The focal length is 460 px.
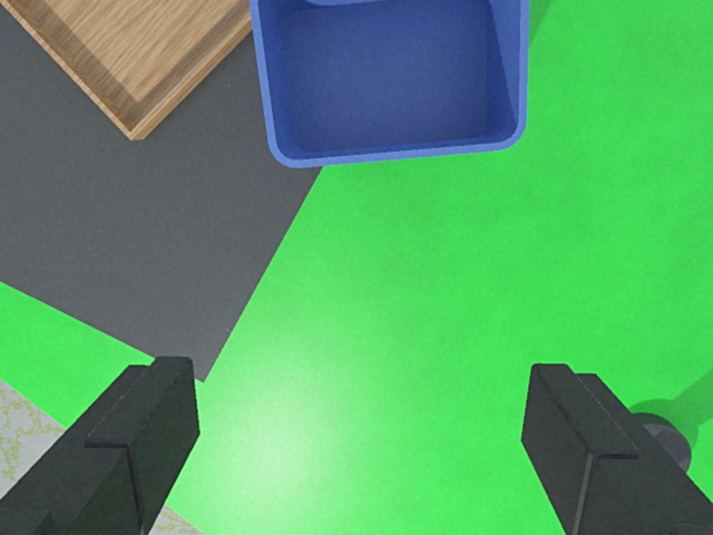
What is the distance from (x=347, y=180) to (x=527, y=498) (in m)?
0.39

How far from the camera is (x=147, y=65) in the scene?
37.1 centimetres

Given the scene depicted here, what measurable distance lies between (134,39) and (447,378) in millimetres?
402

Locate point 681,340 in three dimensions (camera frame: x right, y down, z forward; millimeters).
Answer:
(307, 69, 439)

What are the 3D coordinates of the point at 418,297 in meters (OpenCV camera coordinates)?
(0.057, 0.027, 0.431)

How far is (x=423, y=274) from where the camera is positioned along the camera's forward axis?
42.4cm

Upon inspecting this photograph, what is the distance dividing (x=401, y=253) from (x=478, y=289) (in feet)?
0.26

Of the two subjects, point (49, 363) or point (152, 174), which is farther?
point (49, 363)

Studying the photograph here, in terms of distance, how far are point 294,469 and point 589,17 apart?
1.623 feet

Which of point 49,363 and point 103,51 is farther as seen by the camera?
point 49,363

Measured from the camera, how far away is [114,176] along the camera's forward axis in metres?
0.40

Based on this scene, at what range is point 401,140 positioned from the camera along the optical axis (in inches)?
15.16

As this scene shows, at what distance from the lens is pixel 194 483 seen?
0.50 m

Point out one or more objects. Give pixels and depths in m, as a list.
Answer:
- bin [390,77]: 0.371 m

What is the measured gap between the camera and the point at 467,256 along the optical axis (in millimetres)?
419

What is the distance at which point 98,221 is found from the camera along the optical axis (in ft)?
1.36

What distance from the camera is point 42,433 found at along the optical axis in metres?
1.38
